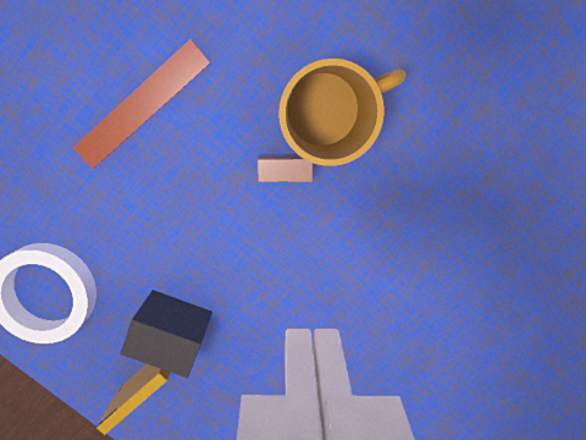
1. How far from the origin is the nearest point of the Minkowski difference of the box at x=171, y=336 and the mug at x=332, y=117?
around 204 mm
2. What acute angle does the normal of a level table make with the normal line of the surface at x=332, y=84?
around 0 degrees
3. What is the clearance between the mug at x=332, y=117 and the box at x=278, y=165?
around 6 mm
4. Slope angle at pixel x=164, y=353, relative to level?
around 0 degrees
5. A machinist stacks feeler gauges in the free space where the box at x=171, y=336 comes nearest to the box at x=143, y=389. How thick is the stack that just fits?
around 7 mm
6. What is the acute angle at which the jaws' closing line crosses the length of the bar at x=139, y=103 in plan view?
around 40 degrees
